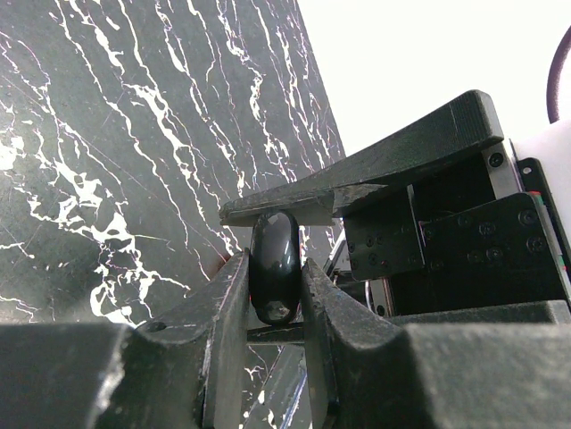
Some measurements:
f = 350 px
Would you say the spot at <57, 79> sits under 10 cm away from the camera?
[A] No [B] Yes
A
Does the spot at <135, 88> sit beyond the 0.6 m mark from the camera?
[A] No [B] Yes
A
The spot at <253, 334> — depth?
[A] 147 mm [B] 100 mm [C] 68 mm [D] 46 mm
A
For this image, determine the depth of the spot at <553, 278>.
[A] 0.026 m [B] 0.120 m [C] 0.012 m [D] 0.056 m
B
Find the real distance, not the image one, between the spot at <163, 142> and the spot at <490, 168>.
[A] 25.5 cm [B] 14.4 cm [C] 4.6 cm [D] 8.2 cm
A
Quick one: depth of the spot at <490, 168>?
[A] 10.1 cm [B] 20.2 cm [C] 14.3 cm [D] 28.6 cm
C
